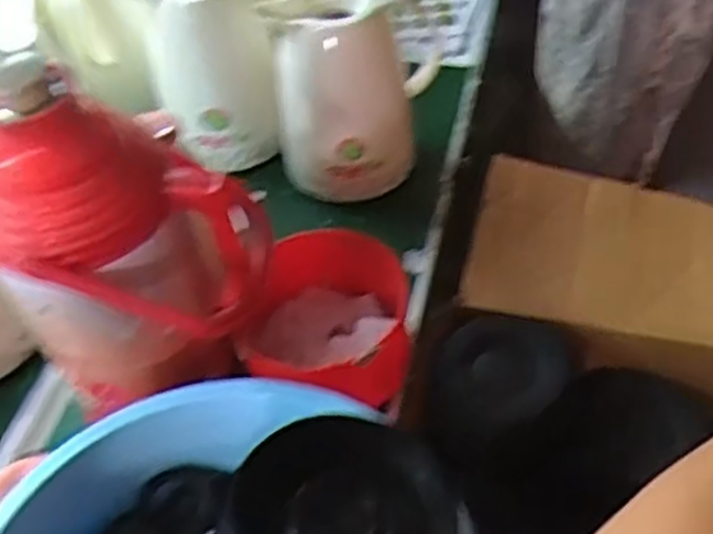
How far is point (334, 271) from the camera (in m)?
0.742
